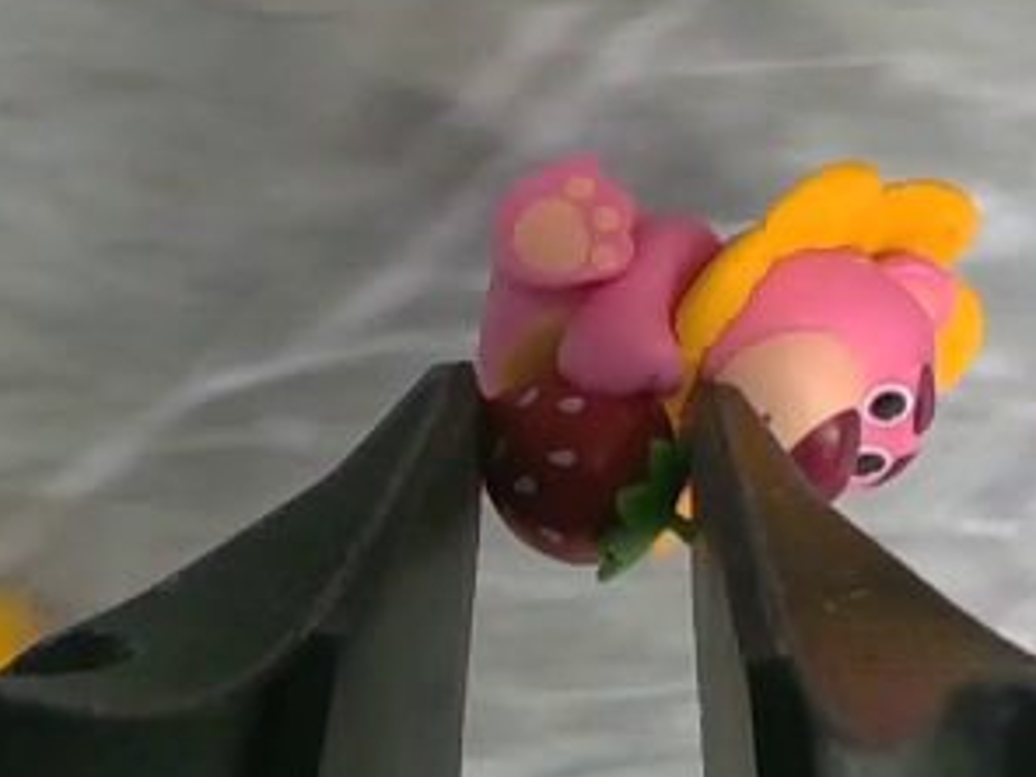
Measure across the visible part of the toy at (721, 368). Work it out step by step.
True size ≈ 5.8 cm
Edges: (477, 365), (960, 372)
Apparent size = √((960 − 477)² + (372 − 365)²) = 483 px
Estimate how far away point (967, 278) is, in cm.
26.6
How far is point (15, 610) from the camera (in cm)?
19.2
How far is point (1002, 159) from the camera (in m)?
0.258
